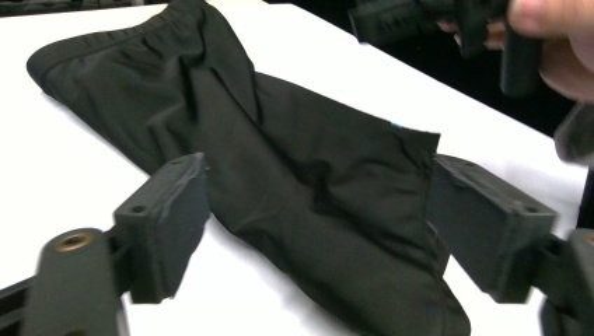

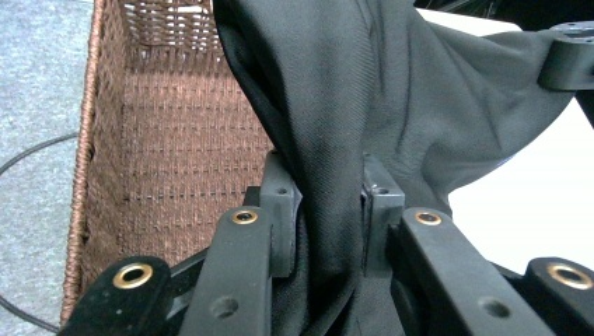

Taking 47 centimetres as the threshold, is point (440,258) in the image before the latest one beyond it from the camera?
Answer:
no
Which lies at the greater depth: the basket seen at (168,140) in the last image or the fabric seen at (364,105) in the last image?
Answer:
Between the basket seen at (168,140) in the last image and the fabric seen at (364,105) in the last image, the object deeper in the scene is the basket.
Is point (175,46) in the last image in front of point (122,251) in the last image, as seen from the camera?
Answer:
no
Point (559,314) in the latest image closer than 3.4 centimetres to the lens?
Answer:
no
